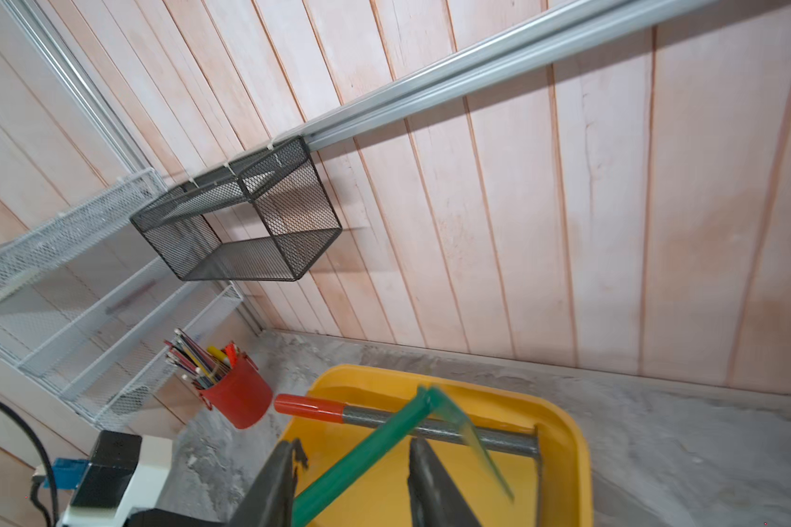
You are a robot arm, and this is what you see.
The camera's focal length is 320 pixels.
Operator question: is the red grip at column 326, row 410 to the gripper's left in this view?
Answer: yes
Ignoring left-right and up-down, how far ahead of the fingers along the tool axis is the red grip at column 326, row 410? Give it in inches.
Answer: 9.7 inches
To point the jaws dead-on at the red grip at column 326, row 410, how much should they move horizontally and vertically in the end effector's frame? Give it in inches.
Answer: 1.6 inches to the left, then 10.0 inches down
